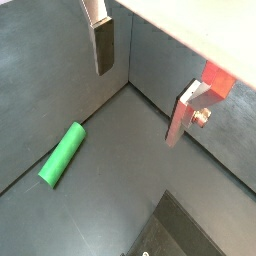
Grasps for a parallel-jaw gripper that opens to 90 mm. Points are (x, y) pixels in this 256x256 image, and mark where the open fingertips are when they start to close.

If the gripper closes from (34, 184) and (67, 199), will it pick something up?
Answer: No

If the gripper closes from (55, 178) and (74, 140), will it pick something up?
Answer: No

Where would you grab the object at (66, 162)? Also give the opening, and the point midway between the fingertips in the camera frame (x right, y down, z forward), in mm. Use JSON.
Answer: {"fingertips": [[50, 152], [81, 164]], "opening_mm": 69, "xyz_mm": [-118, 43, 309]}

